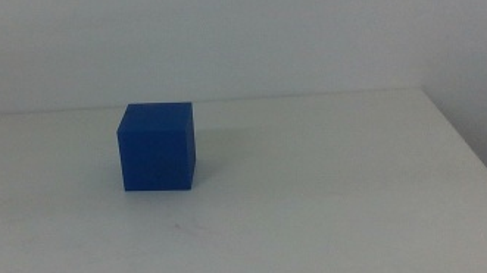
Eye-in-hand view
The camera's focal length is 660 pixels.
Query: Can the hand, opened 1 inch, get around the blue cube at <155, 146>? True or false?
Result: false
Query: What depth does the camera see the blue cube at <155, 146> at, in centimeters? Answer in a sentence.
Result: The blue cube at <155, 146> sits 47.4 centimeters from the camera.
